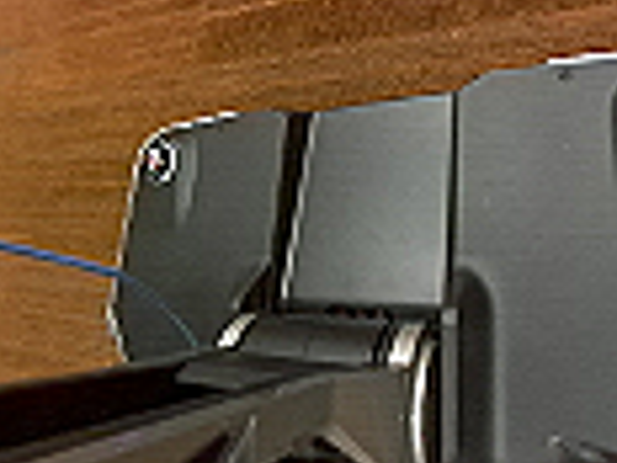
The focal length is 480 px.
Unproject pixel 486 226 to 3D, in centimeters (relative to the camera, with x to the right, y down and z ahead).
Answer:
(15.3, -0.5, 40.7)

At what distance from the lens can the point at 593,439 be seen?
34.4 cm

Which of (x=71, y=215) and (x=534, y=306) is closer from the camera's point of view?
(x=534, y=306)

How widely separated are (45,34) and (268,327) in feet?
3.852

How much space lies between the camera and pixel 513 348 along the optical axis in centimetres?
37.3

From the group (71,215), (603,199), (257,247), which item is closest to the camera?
(603,199)

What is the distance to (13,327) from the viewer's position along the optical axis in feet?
3.646

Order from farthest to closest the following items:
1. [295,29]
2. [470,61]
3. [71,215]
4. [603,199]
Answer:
[71,215]
[295,29]
[470,61]
[603,199]

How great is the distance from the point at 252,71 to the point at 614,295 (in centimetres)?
71.5

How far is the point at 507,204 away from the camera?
40.4 centimetres

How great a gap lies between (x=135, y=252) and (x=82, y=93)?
26.77 inches

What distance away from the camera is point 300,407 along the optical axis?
0.244 m

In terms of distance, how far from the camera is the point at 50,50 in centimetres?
120.0

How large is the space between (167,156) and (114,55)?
0.626 metres

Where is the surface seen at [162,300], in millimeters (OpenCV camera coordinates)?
(-170, 81, 568)

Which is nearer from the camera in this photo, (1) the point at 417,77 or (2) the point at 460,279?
(2) the point at 460,279

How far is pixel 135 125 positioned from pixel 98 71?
19.2 cm

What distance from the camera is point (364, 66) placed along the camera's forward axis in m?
0.789

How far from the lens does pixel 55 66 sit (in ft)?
3.875

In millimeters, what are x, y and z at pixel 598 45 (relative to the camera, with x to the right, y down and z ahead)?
(390, -251, 634)

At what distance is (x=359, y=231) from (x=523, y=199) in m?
0.167

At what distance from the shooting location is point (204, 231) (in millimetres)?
560

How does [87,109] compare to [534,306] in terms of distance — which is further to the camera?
[87,109]
